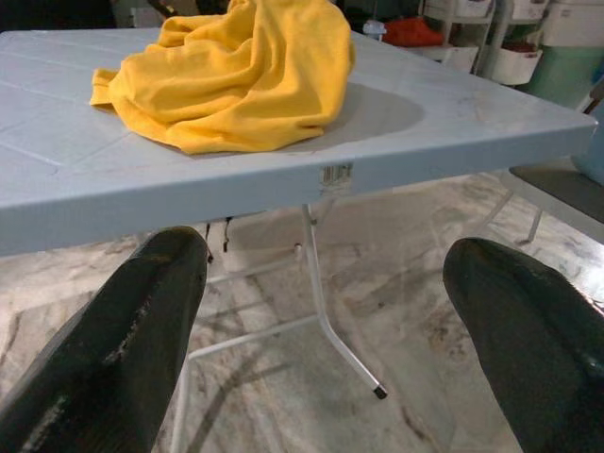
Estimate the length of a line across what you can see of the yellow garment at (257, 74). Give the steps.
Physical size ≈ 26.8 cm
Edge pixels: (93, 80), (348, 72)
Apparent size = √((348 − 93)² + (80 − 72)²) = 255 px
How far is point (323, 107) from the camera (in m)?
0.363
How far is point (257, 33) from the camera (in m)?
0.360
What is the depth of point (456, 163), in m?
0.411
